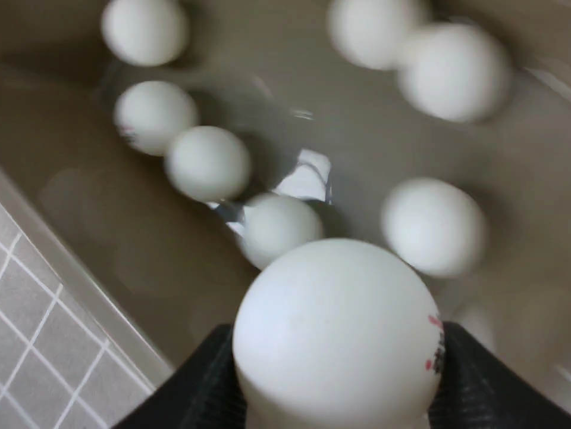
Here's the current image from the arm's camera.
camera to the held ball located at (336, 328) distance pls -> 0.092 meters.
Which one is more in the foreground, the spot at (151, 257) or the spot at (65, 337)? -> Closer: the spot at (151, 257)
